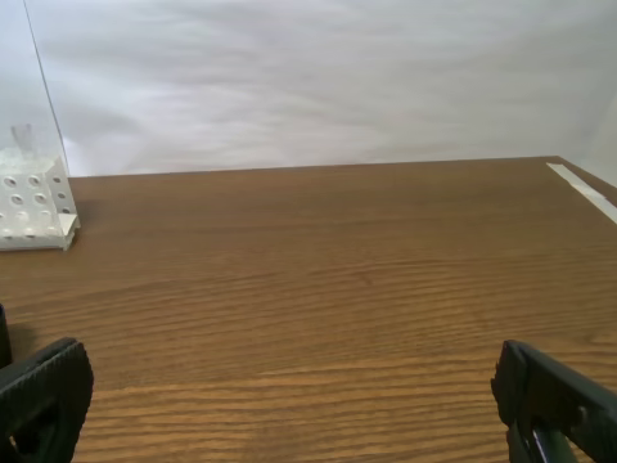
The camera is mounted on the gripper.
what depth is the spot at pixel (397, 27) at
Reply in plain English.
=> That's 56.5cm.
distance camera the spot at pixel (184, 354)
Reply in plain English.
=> It's 32.4cm away.
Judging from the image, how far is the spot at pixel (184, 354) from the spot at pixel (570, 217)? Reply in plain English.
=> 49.2cm or so.
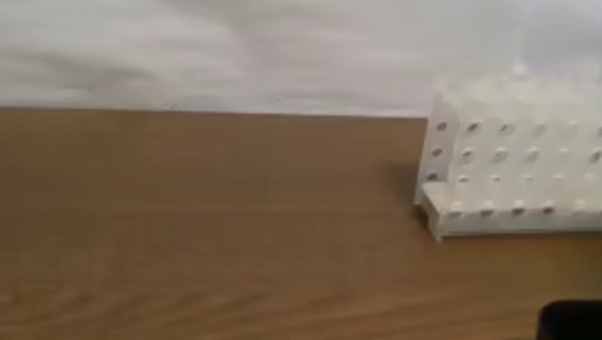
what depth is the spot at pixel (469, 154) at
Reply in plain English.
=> That's 45.7cm.
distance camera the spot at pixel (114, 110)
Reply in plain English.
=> It's 62.4cm away.
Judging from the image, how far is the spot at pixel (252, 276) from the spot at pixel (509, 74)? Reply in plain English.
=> 34.2cm or so.
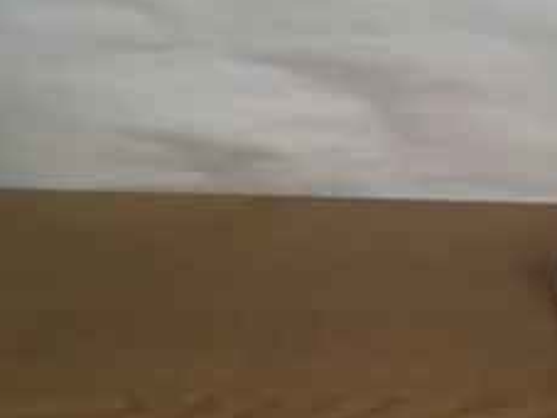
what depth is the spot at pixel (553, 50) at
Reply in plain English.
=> That's 57.9cm.
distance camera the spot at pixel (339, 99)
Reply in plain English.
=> It's 60.8cm away.
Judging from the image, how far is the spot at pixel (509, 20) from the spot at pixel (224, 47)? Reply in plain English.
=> 20.6cm or so.
